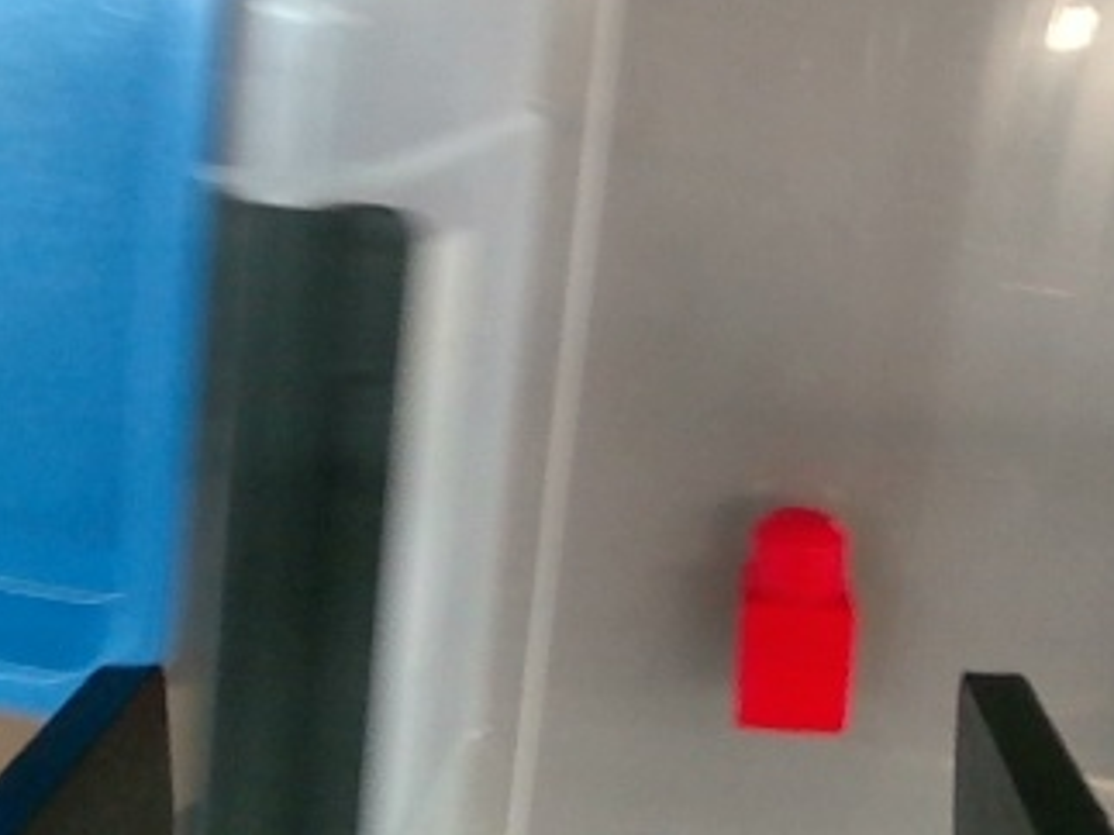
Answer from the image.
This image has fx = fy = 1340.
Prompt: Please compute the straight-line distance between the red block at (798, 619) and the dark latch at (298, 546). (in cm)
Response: 17.8

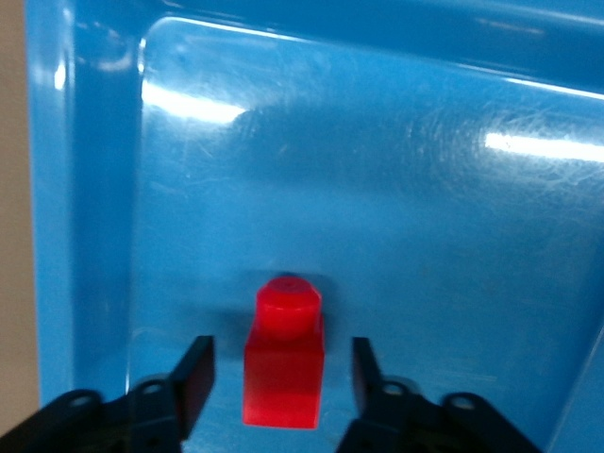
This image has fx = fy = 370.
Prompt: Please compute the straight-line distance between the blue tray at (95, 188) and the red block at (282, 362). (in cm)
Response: 9.7

